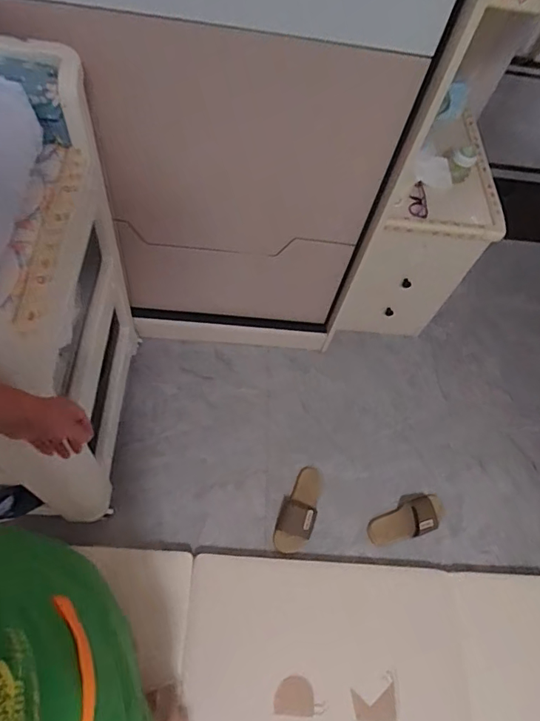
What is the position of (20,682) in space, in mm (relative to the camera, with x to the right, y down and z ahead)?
(-157, 203, 300)

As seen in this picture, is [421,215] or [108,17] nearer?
[108,17]

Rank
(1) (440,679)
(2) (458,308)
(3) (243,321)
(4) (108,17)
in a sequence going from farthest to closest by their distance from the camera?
(2) (458,308) → (3) (243,321) → (1) (440,679) → (4) (108,17)

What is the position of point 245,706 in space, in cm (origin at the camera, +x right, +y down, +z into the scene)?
(-5.7, 79.4, 109.2)

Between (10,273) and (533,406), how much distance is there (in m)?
1.536

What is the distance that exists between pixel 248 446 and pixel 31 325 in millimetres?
848

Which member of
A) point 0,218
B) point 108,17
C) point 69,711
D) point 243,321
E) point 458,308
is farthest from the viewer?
point 458,308

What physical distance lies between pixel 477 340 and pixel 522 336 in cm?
15.8

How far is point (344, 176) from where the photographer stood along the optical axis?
1.059 m

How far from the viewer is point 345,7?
2.488 feet

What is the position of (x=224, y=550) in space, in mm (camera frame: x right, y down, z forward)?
(-117, 490, 1227)

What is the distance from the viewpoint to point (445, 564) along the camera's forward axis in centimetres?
129.0

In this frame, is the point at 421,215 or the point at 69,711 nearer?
the point at 69,711

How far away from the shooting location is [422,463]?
4.697ft

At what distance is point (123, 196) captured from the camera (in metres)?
1.136

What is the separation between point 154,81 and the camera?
923 millimetres

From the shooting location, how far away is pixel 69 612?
0.406 metres

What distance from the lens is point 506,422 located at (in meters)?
1.534

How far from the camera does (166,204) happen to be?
3.815ft

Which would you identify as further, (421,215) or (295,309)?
(295,309)

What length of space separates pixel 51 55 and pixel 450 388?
138.5 cm

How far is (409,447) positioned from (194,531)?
0.682m

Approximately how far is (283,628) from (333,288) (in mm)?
896
